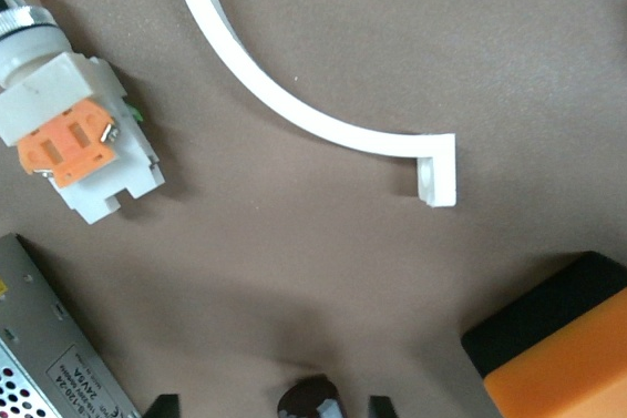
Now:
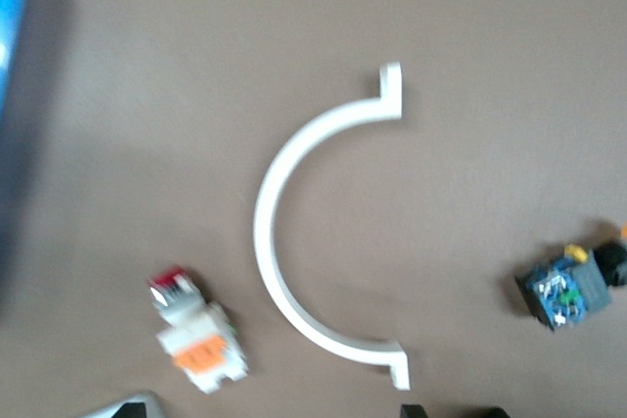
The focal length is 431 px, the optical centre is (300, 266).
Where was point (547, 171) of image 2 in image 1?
out of view
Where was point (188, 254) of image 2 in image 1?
out of view
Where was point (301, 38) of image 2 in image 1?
out of view
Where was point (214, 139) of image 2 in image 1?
out of view
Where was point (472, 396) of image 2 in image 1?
[553, 233]
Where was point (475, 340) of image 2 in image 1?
[572, 130]
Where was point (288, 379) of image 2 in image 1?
[242, 207]
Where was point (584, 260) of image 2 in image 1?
out of view
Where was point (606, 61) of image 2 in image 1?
out of view
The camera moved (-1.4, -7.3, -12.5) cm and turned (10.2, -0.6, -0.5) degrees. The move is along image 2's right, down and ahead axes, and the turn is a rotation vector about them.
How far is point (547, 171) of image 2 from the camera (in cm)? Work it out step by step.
Same point in image 1: out of view, so can't triangulate
Estimated depth ≈ 27.3 cm
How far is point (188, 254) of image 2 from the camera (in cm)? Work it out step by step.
Same point in image 1: out of view, so can't triangulate
Estimated depth ≈ 29.1 cm
